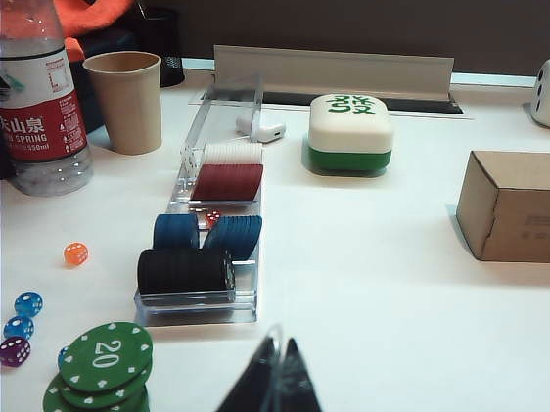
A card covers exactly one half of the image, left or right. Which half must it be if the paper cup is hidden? left
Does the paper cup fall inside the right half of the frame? no
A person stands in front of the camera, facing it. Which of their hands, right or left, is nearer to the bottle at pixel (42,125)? right
